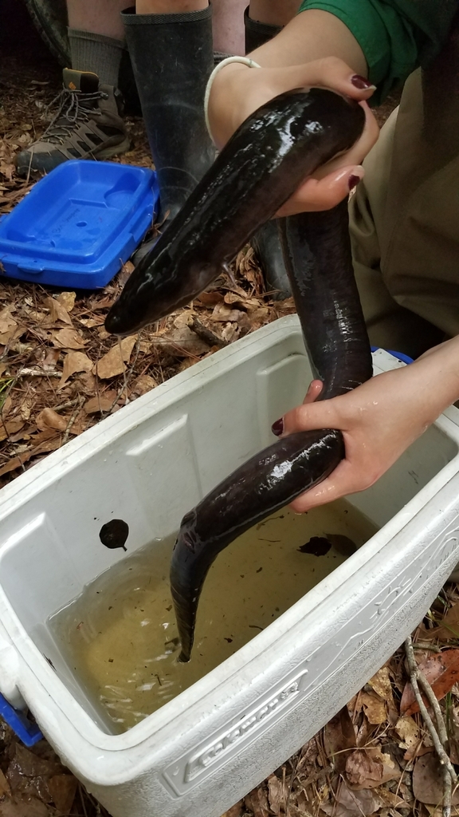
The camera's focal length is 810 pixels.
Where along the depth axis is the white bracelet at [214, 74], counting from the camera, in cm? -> roughly 69.8 centimeters
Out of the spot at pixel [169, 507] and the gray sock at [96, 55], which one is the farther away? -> the gray sock at [96, 55]
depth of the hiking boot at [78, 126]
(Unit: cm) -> roughly 128.8 centimeters
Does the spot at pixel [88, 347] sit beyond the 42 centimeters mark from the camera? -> yes
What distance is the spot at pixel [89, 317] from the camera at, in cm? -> roughly 106.1 centimeters
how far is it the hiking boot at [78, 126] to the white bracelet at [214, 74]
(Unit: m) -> roughly 0.652 meters
